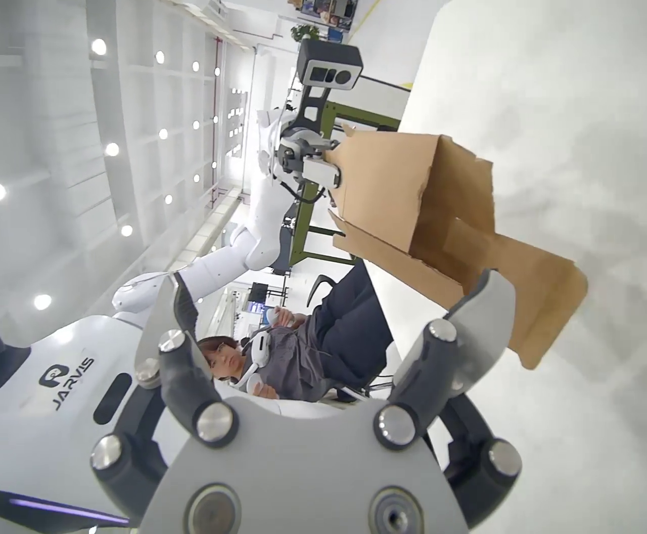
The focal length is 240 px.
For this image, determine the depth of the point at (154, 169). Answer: Approximately 5.008 metres.
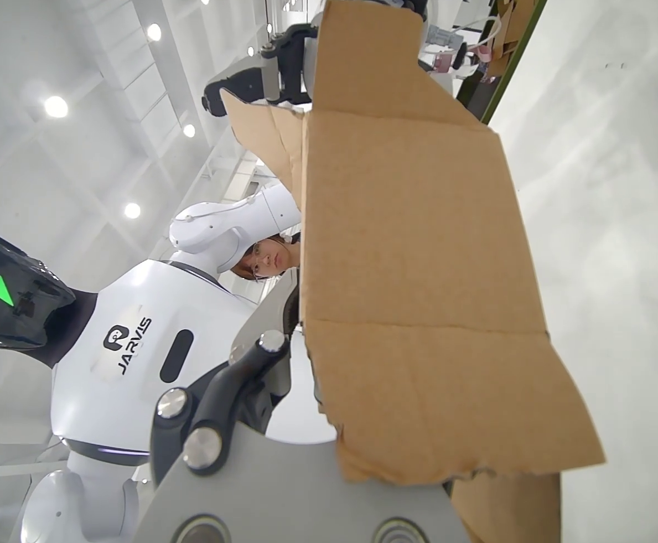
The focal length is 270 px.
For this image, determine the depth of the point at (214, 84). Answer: Approximately 0.142 metres.
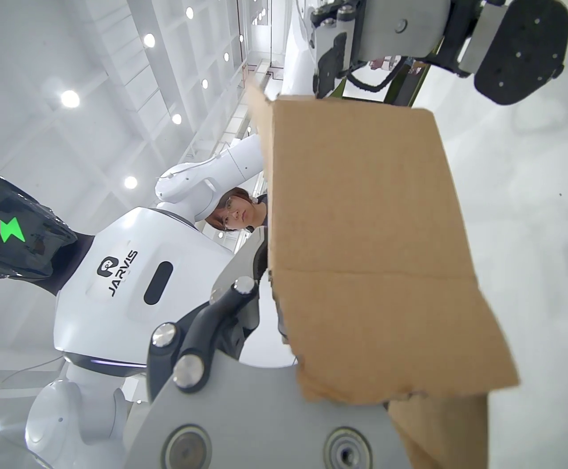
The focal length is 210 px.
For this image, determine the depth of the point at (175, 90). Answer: Approximately 4.653 metres.
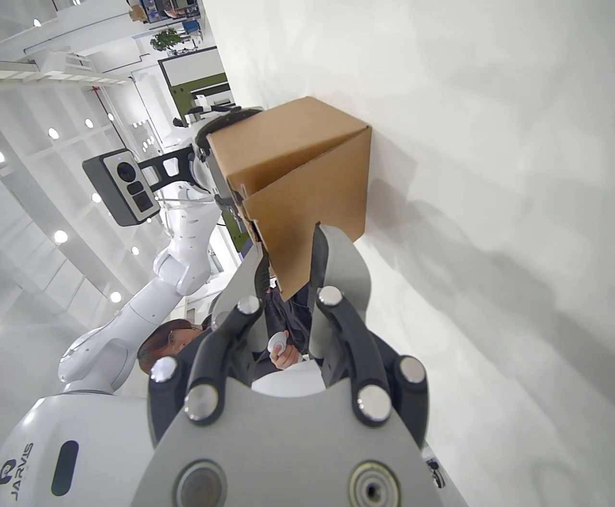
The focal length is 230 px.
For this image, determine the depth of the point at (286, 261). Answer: Approximately 0.134 metres.
